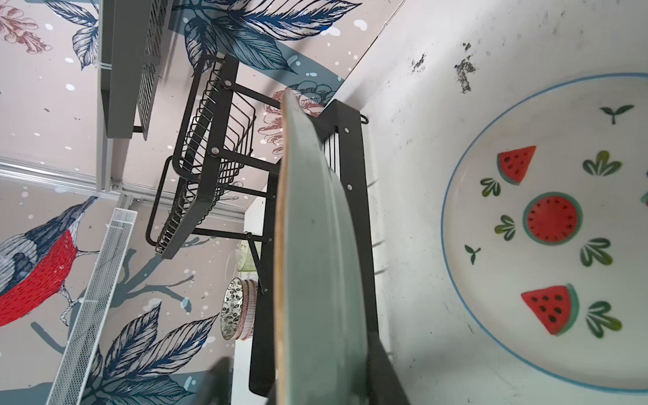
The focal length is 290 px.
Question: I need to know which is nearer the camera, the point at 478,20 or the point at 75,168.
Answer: It looks like the point at 478,20 is nearer.

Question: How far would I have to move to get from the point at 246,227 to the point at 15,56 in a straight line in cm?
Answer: Roughly 64 cm in a straight line.

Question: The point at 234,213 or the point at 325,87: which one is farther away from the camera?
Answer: It would be the point at 234,213.

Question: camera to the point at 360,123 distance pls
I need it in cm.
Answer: About 48 cm.

